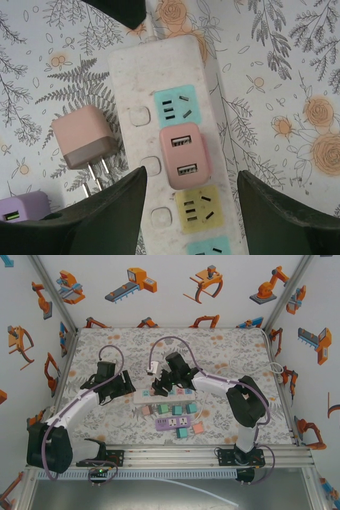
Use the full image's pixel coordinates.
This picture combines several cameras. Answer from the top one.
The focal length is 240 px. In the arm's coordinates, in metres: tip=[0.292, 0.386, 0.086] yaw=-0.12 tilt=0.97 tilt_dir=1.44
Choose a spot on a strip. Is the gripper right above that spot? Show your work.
Strip: at (136, 79)
Spot straight below the gripper: (191, 174)
Offset right in the image ≈ -0.047 m
Offset up in the image ≈ 0.077 m
Image right, in the arm's axes = (cos(yaw), sin(yaw)) = (cos(-0.12), sin(-0.12)) = (0.993, -0.120)
Image up, in the arm's axes = (-sin(yaw), cos(yaw)) = (0.120, 0.993)
Move = offset right * image right + offset up * image up = -0.047 * (0.993, -0.120) + 0.077 * (0.120, 0.993) = (-0.037, 0.082) m
Target = tip + move = (0.292, 0.386) + (-0.037, 0.082) = (0.255, 0.468) m
Distance to move = sqrt((-0.037)^2 + 0.082^2) = 0.090 m
Lined up (within 0.02 m)? 0.090 >= 0.02, so no
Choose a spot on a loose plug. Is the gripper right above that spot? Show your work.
Loose plug: at (85, 139)
Spot straight below the gripper: (191, 174)
Offset right in the image ≈ -0.088 m
Offset up in the image ≈ 0.028 m
Image right, in the arm's axes = (cos(yaw), sin(yaw)) = (cos(-0.12), sin(-0.12)) = (0.993, -0.120)
Image up, in the arm's axes = (-sin(yaw), cos(yaw)) = (0.120, 0.993)
Move = offset right * image right + offset up * image up = -0.088 * (0.993, -0.120) + 0.028 * (0.120, 0.993) = (-0.084, 0.038) m
Target = tip + move = (0.292, 0.386) + (-0.084, 0.038) = (0.208, 0.424) m
Distance to move = sqrt((-0.084)^2 + 0.038^2) = 0.092 m
Lined up (within 0.02 m)? 0.092 >= 0.02, so no
